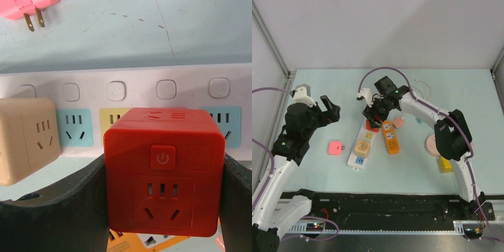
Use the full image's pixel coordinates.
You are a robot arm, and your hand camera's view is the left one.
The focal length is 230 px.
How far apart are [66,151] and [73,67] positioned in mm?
83

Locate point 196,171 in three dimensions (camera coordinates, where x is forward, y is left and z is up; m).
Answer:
(0.104, -0.033, -0.022)

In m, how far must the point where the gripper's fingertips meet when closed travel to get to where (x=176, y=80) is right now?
0.063

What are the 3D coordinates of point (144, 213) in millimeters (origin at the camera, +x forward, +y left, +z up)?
(114, -9, -44)

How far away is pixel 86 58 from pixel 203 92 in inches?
4.69

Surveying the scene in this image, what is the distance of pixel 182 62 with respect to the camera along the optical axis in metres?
0.200

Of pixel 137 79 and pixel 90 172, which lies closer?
pixel 90 172

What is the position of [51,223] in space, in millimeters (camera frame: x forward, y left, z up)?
(65, 20, -27)

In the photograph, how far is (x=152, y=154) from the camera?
0.106 metres

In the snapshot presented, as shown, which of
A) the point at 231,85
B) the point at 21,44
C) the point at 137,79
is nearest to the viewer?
the point at 231,85

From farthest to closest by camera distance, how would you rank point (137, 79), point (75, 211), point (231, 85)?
point (137, 79)
point (231, 85)
point (75, 211)

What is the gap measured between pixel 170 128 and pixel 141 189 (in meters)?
0.033

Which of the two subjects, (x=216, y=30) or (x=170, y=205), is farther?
(x=216, y=30)

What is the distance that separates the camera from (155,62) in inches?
8.18

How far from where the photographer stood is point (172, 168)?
10.5 cm

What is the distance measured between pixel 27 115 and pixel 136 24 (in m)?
0.121

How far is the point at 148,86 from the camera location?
0.604 feet

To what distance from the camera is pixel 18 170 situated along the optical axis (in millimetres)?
170

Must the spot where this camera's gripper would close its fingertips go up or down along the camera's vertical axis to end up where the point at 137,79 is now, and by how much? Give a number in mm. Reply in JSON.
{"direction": "up", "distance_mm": 55}

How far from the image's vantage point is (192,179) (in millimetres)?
105

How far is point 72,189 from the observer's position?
0.085 metres

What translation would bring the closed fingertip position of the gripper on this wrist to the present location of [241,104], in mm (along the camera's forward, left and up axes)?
(16, -64, 35)

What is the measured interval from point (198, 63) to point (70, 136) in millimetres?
133

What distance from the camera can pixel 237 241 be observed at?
88 millimetres

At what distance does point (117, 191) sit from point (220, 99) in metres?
0.109

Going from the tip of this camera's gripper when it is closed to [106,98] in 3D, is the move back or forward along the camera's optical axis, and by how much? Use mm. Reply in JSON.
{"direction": "forward", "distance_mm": 50}

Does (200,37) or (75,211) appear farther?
(200,37)
